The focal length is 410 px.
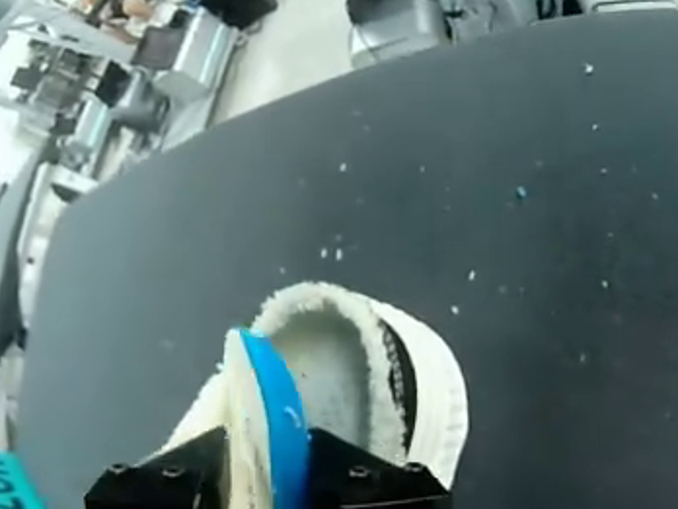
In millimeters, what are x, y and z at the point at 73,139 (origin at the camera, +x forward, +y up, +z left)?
(2527, 911, 1932)

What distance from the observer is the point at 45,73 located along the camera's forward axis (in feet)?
8.484

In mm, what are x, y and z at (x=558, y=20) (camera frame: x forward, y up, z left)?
(149, 108, -106)

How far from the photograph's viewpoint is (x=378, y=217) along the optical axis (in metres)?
0.179

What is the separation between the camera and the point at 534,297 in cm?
13.0

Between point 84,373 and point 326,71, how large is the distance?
4.478 feet

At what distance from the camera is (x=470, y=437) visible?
4.98 inches

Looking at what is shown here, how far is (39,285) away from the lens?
506 millimetres

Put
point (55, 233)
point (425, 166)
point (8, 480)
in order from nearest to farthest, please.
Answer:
point (425, 166)
point (8, 480)
point (55, 233)

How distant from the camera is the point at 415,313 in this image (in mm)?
155

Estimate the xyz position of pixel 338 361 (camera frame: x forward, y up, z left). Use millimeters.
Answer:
(115, -30, 0)

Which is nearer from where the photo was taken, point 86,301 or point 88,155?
point 86,301

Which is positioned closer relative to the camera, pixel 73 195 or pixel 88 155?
pixel 73 195

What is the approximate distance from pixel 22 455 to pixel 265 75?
65.17 inches

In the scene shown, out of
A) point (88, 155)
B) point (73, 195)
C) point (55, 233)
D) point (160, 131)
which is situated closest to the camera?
point (55, 233)

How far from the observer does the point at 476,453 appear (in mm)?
123

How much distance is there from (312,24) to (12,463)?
178.6 centimetres

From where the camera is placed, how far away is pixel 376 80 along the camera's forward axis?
0.204 metres

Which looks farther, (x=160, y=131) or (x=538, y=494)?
(x=160, y=131)

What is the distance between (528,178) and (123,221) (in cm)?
34.2

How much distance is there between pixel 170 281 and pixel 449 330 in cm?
19.5

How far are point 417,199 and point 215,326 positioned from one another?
0.130 metres

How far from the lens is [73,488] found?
27.6cm
